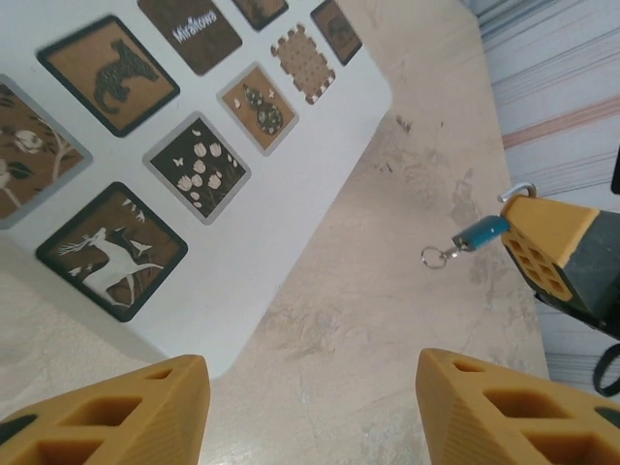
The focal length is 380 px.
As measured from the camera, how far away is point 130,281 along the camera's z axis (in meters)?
0.140

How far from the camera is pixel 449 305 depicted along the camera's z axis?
17.69 inches

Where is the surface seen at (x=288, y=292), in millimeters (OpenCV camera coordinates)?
(-14, 48, 294)

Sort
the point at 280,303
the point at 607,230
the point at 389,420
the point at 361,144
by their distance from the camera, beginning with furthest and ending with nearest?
the point at 389,420 > the point at 280,303 > the point at 361,144 > the point at 607,230

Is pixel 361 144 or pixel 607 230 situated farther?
pixel 361 144

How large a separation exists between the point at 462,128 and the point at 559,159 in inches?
9.36

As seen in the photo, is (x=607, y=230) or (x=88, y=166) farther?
(x=607, y=230)

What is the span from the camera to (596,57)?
2.048 feet

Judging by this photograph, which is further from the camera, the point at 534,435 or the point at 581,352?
the point at 581,352

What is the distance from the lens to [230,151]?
0.179m

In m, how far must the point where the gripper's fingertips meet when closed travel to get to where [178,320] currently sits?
0.076

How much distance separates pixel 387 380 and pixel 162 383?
31.7cm

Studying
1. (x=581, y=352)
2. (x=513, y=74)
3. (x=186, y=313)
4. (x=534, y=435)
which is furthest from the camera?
(x=513, y=74)

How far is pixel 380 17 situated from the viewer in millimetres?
462

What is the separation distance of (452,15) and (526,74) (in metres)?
0.196

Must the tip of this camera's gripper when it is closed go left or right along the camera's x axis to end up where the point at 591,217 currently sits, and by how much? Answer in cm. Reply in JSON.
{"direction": "right", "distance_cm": 14.8}

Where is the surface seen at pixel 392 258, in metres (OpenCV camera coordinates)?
(0.090, 0.029, 0.391)

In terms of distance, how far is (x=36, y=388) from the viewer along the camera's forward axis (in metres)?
0.181

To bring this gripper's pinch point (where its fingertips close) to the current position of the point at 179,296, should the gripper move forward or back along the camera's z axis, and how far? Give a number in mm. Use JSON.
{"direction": "forward", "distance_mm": 58}

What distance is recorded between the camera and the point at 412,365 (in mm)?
381

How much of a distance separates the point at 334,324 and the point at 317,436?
0.284ft

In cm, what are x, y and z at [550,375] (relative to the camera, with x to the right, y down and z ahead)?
(44.2, 26.2, 67.4)

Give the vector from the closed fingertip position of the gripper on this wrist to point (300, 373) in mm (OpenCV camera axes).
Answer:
(-5, 75, 194)

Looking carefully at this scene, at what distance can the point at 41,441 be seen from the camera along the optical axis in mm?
58

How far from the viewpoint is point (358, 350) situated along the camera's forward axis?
0.334 meters

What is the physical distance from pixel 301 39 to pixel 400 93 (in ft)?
0.880

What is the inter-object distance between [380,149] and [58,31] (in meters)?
0.323
